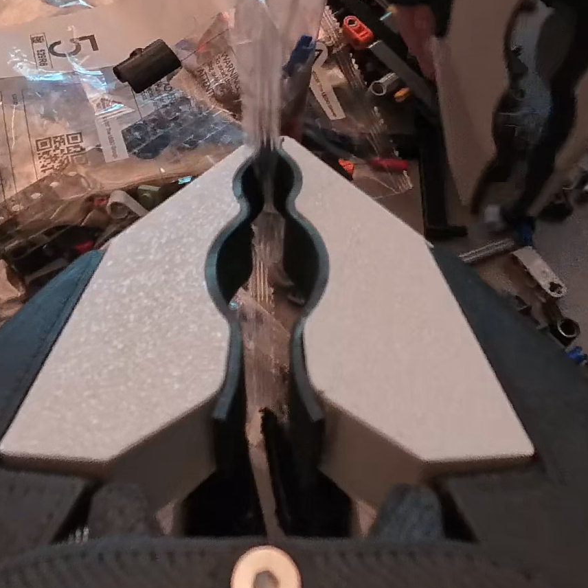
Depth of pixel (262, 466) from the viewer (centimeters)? 18.5 cm.
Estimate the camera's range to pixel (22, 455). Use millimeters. 67 mm, roughly.
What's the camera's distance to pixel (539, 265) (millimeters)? Estimated at 210 mm.
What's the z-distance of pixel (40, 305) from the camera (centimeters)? Somewhere near 8.4 cm.
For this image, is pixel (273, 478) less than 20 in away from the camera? yes
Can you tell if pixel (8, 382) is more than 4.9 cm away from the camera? yes
